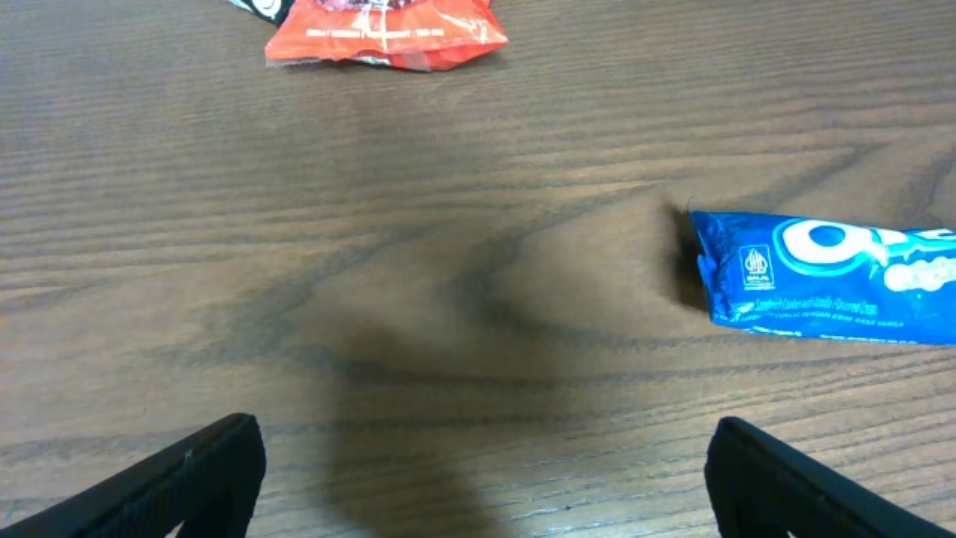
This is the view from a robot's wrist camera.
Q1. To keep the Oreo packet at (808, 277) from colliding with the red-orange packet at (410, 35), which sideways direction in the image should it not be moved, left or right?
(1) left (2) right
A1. (1)

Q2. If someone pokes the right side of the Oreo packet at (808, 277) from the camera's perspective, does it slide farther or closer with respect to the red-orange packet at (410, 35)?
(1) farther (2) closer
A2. (2)

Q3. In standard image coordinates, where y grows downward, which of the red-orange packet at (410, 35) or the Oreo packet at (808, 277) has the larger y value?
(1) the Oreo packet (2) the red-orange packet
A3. (1)

